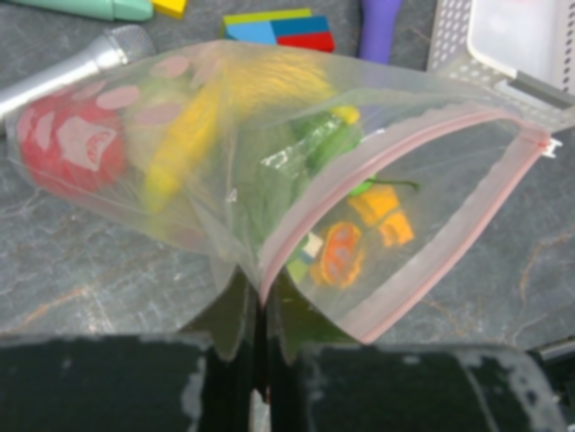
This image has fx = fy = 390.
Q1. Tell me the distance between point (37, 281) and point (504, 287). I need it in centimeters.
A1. 49.2

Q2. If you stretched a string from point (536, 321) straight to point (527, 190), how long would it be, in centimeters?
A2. 16.1

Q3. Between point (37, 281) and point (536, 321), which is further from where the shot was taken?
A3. point (536, 321)

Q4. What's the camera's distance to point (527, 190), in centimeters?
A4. 50.2

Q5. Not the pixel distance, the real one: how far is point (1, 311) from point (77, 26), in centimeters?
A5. 27.4

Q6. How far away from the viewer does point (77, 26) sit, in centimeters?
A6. 36.7

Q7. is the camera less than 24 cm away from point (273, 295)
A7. Yes

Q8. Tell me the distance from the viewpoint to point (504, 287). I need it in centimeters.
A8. 46.6

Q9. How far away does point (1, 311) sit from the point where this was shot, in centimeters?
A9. 30.9

